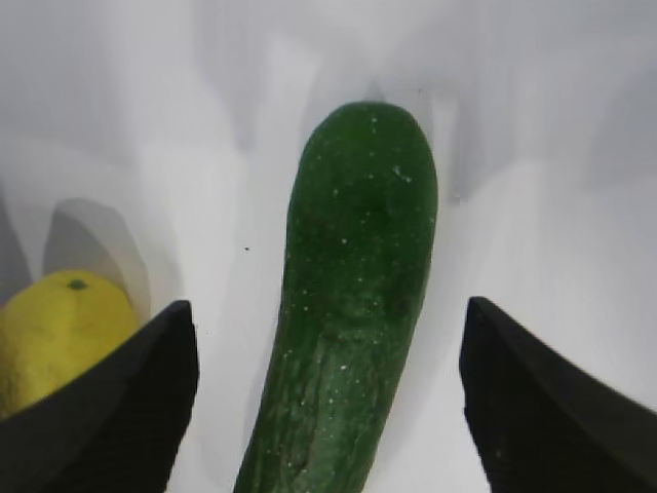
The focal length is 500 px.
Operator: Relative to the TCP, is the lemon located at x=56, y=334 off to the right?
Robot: no
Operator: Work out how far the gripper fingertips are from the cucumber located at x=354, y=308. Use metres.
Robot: around 0.016 metres
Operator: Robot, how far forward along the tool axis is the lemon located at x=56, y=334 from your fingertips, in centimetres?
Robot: around 4.0 centimetres
